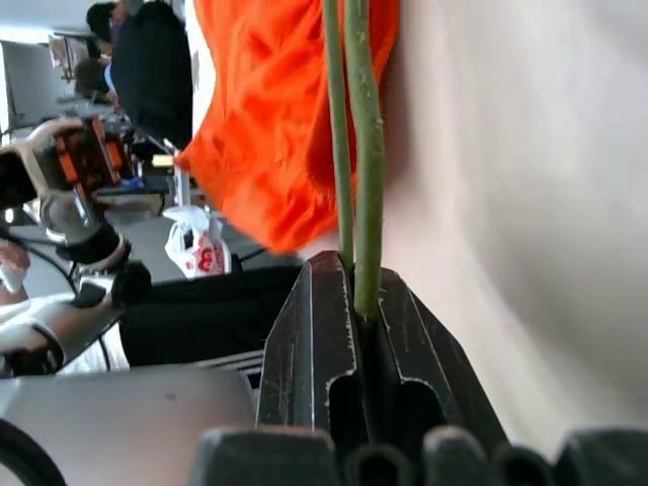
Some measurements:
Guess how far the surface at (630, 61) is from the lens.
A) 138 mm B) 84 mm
B
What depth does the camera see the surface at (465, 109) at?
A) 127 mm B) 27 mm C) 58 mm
A
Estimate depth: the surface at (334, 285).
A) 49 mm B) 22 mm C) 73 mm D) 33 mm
C
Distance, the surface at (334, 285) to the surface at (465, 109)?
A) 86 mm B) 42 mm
A
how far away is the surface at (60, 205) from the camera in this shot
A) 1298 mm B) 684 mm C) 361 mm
C
